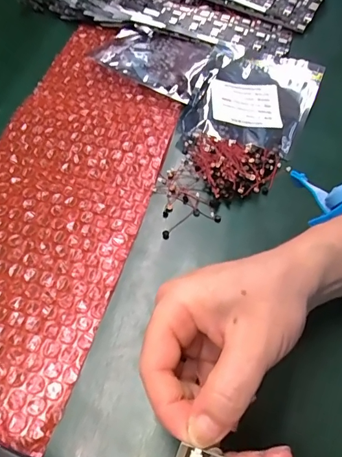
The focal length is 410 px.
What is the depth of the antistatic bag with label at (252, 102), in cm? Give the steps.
Endpoints: (183, 112), (310, 111)
Actual size ≈ 10.9 cm
Apparent size = √((310 − 183)² + (112 − 111)²) = 127 px
Distance from the camera = focal length × actual size / apparent size = 410 × 10.9 / 127 = 35.2 cm
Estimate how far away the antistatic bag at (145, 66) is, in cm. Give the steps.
Endpoints: (93, 51), (190, 96)
Actual size ≈ 10.1 cm
Apparent size = √((190 − 93)² + (96 − 51)²) = 107 px
Distance from the camera = focal length × actual size / apparent size = 410 × 10.1 / 107 = 38.7 cm
